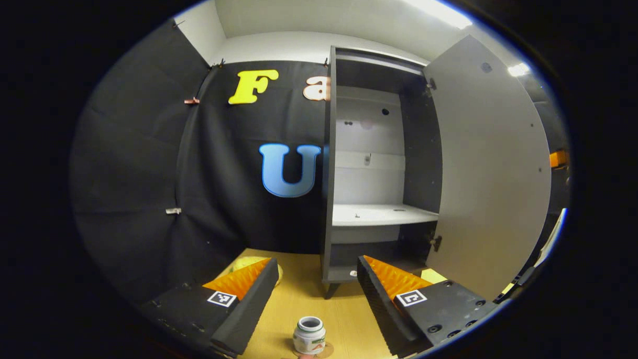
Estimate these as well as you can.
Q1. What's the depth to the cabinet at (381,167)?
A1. 27.0 inches

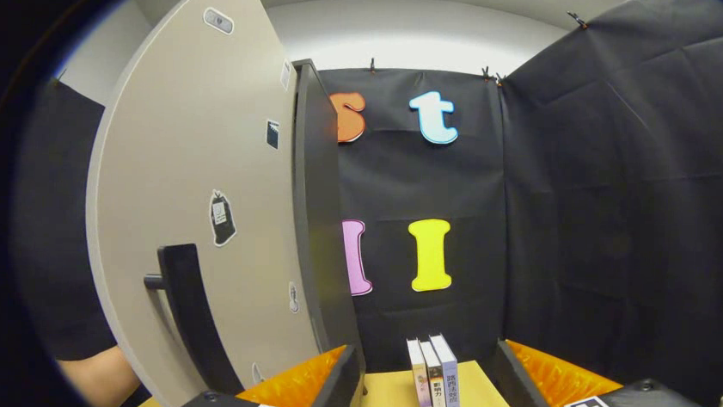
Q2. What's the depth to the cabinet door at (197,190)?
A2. 7.3 inches

